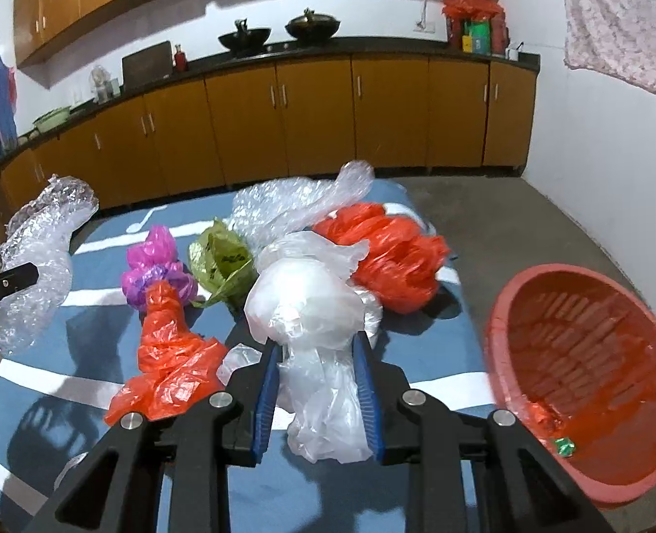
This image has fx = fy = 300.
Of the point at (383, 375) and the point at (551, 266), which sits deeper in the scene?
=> the point at (551, 266)
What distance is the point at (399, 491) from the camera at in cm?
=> 13.5 cm
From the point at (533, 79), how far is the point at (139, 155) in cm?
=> 239.5 cm
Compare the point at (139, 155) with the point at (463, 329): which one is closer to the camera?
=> the point at (463, 329)
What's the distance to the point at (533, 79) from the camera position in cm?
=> 122.9 cm
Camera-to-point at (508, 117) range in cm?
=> 140.0 cm
